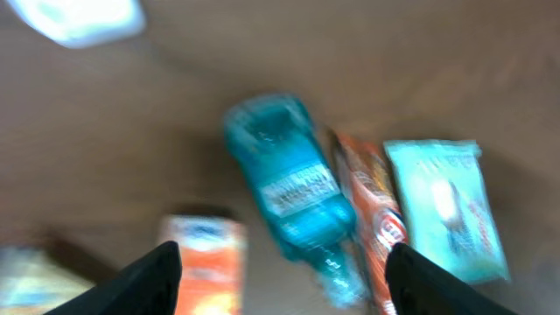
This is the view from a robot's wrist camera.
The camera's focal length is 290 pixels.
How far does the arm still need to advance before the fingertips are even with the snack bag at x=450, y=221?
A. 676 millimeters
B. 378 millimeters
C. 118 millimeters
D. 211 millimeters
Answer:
C
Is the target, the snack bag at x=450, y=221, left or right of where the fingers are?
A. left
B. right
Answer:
B
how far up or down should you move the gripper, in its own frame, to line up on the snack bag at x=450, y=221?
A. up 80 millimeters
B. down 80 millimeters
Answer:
B
